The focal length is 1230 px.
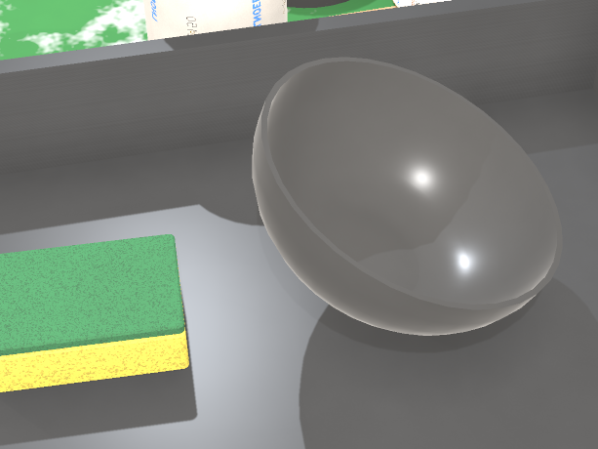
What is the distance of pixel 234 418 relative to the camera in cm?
58.9

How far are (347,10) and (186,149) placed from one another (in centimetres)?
17.4

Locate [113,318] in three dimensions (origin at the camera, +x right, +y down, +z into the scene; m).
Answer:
(-0.089, 0.045, 0.589)

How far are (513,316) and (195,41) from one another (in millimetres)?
229

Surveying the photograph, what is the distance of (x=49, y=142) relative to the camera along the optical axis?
0.702 metres

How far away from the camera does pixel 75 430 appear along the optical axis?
1.920 feet

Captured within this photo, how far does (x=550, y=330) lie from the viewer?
62.5cm

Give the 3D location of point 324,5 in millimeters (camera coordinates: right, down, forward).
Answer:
(17, -148, 829)

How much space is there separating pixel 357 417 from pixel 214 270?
0.120 m

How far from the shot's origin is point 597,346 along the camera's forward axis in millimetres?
617

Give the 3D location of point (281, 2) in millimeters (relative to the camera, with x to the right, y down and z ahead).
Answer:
(-10, -131, 725)

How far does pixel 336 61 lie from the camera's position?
2.022 ft

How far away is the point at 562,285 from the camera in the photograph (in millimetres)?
646

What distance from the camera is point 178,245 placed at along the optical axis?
0.670m

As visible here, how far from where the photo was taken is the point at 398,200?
652mm
